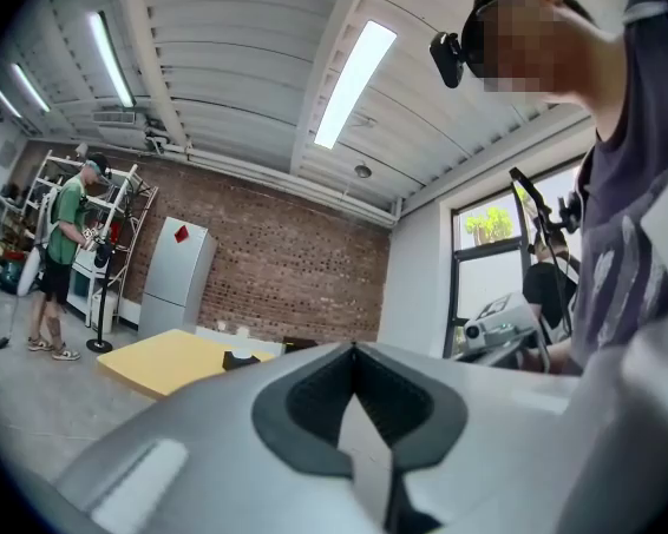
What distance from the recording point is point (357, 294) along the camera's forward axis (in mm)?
2718

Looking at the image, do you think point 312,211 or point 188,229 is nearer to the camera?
point 188,229

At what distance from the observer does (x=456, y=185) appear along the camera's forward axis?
174.5cm

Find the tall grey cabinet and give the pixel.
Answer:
[179,278]

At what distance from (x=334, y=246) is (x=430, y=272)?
1.411 metres

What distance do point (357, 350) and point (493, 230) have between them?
2317 mm

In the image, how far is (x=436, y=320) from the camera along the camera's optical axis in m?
1.780

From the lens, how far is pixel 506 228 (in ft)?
4.521

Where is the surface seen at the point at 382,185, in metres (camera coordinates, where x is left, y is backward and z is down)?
(-0.722, -2.423, -1.216)

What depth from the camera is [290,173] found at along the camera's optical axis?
233.4 centimetres

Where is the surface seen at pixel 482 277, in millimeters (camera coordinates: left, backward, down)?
(-1619, -1590, 146)

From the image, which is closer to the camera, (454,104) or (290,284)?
(454,104)

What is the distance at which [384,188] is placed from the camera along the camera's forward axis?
2480 millimetres

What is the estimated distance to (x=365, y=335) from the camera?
268.3 cm

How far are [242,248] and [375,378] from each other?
8.369 ft

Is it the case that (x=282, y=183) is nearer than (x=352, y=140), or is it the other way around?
(x=352, y=140)

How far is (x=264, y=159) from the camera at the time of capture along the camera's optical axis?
7.668ft

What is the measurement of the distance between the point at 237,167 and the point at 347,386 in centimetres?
273.1
